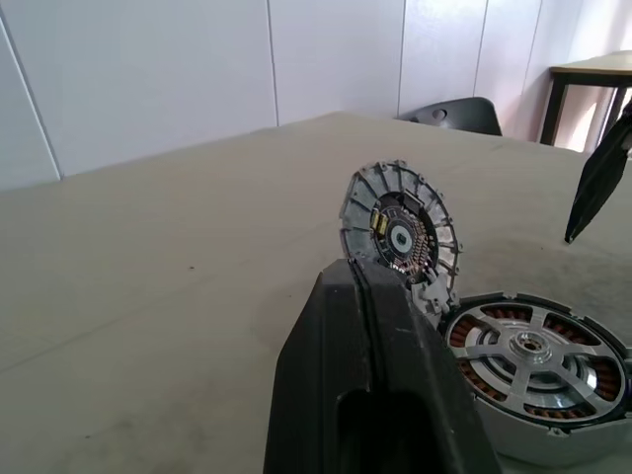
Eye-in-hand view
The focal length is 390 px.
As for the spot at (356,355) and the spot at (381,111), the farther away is the spot at (381,111).
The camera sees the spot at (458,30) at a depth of 1010 millimetres.
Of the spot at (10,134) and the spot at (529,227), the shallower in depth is the spot at (529,227).
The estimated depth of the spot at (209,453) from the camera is 175 millimetres.
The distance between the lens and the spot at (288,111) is 765 millimetres.
